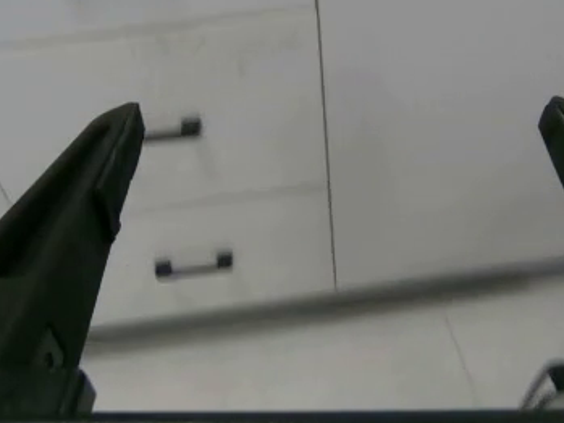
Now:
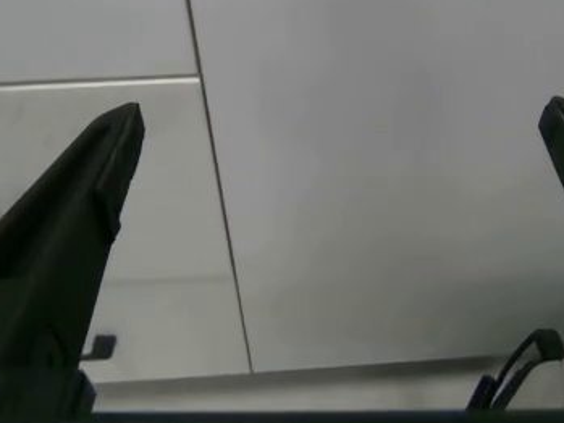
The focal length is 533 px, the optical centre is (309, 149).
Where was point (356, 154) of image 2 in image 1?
[417, 64]
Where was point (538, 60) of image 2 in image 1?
out of view
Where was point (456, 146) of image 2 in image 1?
[484, 54]
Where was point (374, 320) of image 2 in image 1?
[432, 225]
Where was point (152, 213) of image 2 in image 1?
[275, 126]
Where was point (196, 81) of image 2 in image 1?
[314, 14]
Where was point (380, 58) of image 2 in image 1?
out of view
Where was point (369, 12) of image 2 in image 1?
out of view
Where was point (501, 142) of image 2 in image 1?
[515, 49]
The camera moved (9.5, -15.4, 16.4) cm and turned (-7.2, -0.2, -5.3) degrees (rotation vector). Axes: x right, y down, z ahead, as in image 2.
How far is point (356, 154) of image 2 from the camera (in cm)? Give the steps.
In image 1: (417, 64)
Lens distortion: small
With the camera's turn undone = (417, 64) rotated by (7.2, 0.2, 5.3) degrees = (433, 4)
Parallax in y = 4 - 154 = -150 px
Pixels from centre = 4 - 149 = -145 px
Depth = (focal length * move down - pixels from centre * move ahead) / parallax = (533 * (-15.4) - (-145) * 16.4) / (-150) = (-8208.2 - (-2378)) / (-150) = -5830.2 / (-150) = 38.9 cm
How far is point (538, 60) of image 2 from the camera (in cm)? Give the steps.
In image 1: out of view, so can't triangulate
Depth: about 34.7 cm
